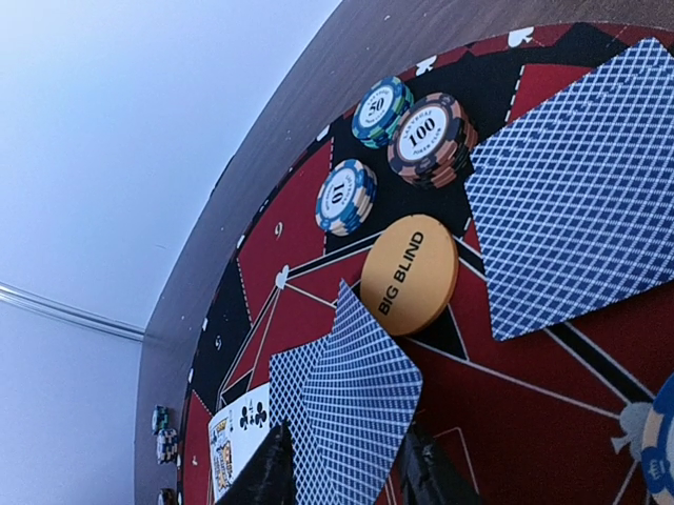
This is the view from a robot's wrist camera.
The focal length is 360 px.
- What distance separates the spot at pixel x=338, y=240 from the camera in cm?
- 18.7 cm
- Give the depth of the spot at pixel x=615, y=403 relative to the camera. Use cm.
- 6.5 cm
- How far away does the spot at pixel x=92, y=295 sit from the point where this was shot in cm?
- 65.7 cm
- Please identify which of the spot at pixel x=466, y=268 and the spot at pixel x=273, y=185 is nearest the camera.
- the spot at pixel x=466, y=268
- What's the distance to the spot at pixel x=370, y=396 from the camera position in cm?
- 11.5 cm
